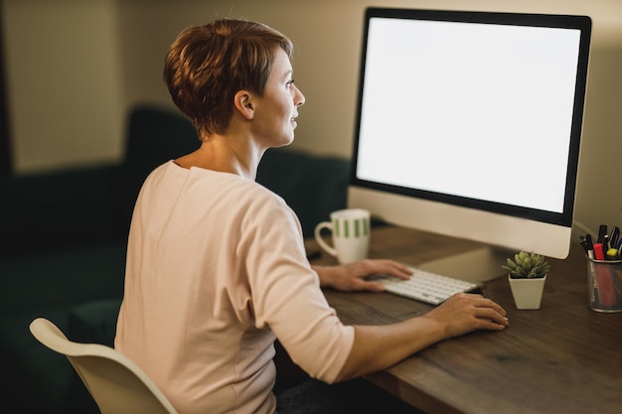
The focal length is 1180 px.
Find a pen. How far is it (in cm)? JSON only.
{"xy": [604, 279], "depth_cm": 213.8}
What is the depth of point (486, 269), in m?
2.416
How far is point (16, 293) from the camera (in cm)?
326.8
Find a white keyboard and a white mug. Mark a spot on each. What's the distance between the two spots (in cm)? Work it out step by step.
White keyboard: at (426, 286), depth: about 229.9 cm
White mug: at (346, 234), depth: about 247.8 cm
Gap across the image: about 18.0 cm
Depth gap = 247.8 - 229.9 = 17.9 cm
Total distance = sqrt(gap across the image^2 + depth gap^2) = sqrt(18.0^2 + 17.9^2) = 25.4 cm
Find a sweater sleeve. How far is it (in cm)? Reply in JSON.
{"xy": [291, 292], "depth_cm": 190.1}
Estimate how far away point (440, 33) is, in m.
2.380
